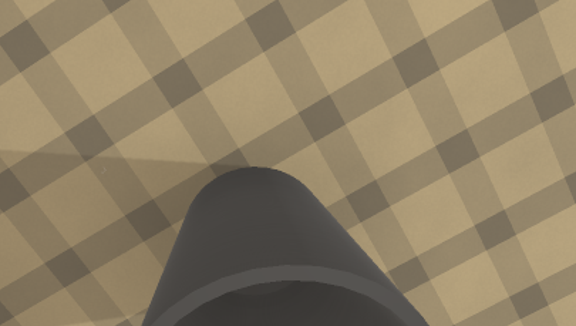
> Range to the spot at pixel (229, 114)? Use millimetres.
188
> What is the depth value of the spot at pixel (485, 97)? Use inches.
7.7
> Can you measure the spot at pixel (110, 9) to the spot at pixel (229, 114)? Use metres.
0.044
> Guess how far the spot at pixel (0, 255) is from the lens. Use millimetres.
192
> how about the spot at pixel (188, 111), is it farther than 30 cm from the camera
no
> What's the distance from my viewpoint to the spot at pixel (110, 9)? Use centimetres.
17.5
